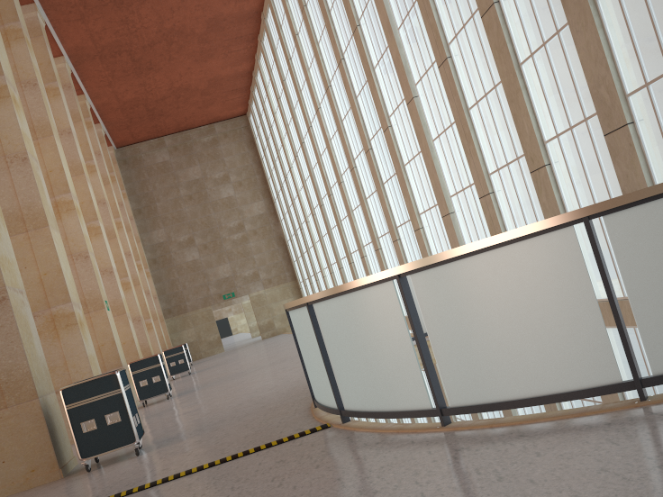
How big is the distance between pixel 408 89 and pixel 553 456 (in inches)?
719

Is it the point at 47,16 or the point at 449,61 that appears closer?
the point at 449,61

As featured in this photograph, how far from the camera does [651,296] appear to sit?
22.1ft

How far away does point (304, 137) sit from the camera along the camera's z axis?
4254 centimetres

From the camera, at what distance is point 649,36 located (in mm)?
12109

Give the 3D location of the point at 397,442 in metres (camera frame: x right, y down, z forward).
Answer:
(0.70, 2.04, 8.32)

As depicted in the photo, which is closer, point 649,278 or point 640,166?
point 649,278

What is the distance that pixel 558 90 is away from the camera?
15.1 metres

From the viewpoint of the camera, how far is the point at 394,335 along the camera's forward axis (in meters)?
8.71

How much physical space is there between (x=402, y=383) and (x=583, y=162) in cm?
800

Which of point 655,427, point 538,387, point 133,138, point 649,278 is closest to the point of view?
point 655,427

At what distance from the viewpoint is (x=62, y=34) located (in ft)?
126

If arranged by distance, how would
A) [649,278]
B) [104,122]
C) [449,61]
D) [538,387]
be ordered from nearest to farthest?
[649,278] < [538,387] < [449,61] < [104,122]

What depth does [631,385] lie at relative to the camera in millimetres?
6863

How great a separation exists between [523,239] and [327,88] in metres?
26.9

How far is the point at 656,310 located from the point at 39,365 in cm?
1166

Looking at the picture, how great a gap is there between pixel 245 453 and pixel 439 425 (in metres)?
3.15

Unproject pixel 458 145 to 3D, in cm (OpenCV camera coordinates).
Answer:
(332, -270, 2099)

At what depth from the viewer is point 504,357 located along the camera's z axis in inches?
299

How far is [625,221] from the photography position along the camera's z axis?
6782mm

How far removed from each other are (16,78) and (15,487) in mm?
17779

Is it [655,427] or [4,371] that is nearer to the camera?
[655,427]

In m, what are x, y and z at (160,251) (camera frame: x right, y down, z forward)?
(-13.09, 0.25, 61.24)
